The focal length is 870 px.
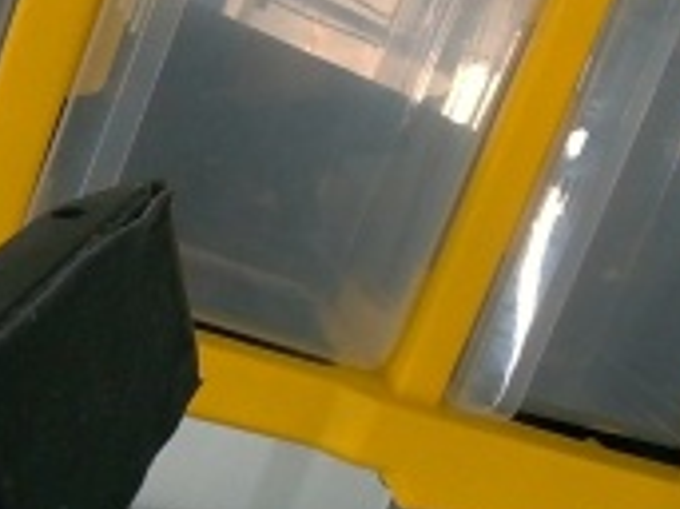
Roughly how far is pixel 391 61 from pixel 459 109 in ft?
0.059

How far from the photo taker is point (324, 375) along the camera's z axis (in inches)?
7.63

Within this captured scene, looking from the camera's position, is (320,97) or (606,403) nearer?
(320,97)

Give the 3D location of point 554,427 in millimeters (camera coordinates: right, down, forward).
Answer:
(56, 45, 217)

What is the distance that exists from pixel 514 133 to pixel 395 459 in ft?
0.257

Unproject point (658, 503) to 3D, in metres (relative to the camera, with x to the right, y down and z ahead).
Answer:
(0.084, 0.066, 0.214)

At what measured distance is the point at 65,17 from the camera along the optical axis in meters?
0.169

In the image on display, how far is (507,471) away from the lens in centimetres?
20.3

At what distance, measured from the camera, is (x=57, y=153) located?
0.567 feet

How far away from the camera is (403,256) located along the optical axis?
196 millimetres

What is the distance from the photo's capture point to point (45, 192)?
0.174 metres

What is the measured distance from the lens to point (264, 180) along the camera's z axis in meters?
0.186

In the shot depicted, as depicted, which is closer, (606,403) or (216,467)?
(606,403)

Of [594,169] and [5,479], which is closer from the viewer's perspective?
[5,479]

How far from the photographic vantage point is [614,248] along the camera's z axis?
20.6 cm

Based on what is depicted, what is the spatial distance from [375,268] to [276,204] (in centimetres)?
2.6

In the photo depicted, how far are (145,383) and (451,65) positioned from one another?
118 millimetres
